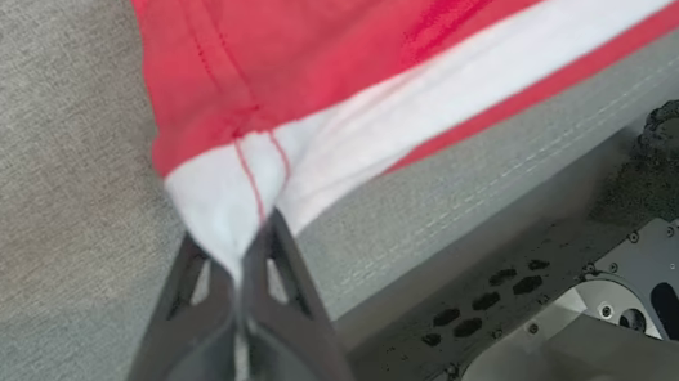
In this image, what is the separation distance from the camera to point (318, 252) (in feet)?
0.758

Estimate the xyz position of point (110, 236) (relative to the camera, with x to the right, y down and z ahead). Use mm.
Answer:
(-78, 16, 209)

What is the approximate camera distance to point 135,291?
0.214 m

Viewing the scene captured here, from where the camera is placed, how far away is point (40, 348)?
0.204 meters

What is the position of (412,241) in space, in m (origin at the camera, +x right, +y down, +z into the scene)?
(0.028, 0.019, 0.247)

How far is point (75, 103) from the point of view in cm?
20.0

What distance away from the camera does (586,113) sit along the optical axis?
0.263 m

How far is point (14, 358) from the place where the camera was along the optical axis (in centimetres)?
20.1

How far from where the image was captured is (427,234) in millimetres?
250

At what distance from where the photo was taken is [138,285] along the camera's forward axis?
21.4 cm

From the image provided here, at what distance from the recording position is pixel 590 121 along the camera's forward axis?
0.265 metres
